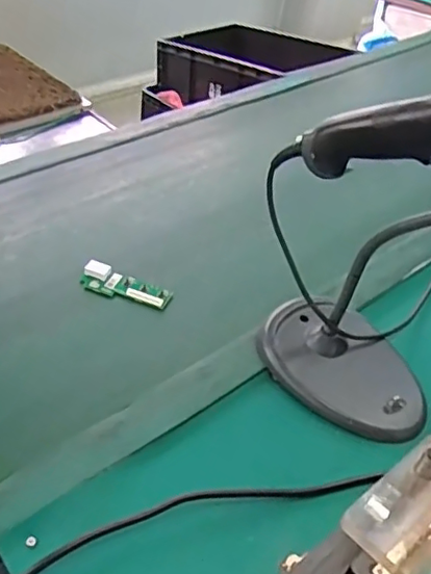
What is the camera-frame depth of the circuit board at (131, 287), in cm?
66.8
